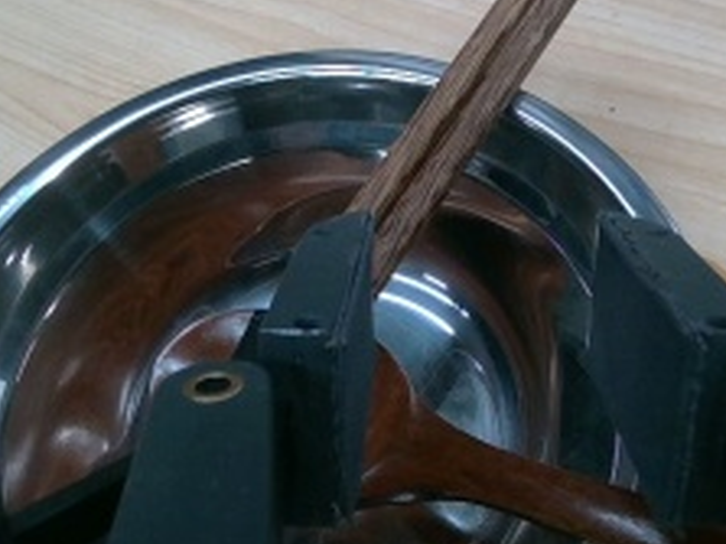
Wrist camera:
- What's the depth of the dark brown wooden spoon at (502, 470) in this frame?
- The camera is 8.7 centimetres from the dark brown wooden spoon at (502, 470).
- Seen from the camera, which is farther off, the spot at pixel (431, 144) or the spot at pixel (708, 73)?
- The spot at pixel (708, 73) is the farther one.
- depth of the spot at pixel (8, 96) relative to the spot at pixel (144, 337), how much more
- My estimate is 8.0 centimetres.
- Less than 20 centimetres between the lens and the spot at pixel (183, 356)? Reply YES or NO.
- YES
